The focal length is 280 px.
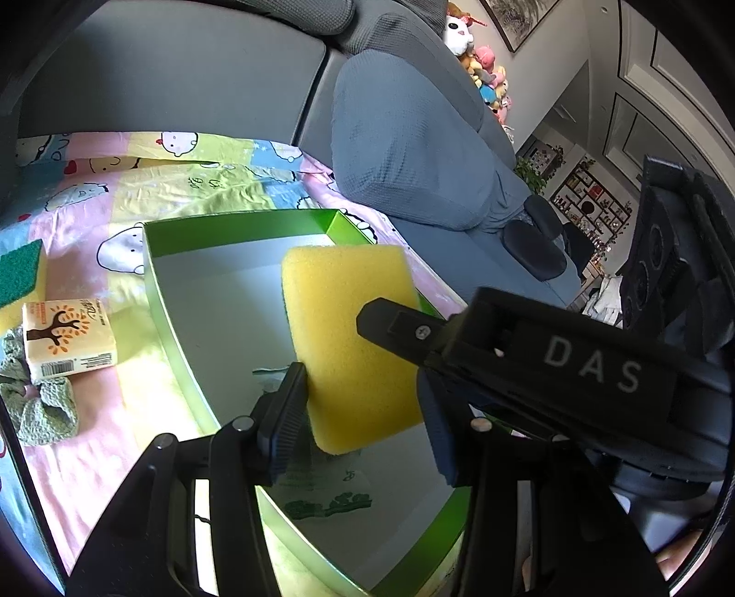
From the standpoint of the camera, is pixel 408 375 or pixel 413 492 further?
pixel 413 492

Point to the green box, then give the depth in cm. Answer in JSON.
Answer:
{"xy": [158, 294], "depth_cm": 12.1}

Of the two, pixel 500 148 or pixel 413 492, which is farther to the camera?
pixel 500 148

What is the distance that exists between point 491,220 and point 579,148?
403.9cm

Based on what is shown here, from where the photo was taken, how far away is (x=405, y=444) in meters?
0.206

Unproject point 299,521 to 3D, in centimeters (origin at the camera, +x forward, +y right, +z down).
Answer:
(12.3, -4.0, 13.0)

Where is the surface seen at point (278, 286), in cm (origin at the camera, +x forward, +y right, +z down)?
(26.8, -8.8, -1.3)

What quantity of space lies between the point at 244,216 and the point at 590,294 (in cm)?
379.6

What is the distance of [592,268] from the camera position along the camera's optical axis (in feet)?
9.110

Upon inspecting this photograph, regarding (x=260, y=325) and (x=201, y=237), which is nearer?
(x=201, y=237)

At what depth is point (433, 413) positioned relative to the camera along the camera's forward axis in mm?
84

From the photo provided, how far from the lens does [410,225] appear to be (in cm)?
65.0

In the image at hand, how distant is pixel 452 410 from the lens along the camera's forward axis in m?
0.080

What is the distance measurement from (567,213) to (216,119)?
190.35 inches

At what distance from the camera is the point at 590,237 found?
339.8 cm

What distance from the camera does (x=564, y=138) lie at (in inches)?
125.31

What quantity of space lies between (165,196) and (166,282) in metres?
0.181

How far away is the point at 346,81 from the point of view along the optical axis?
441mm
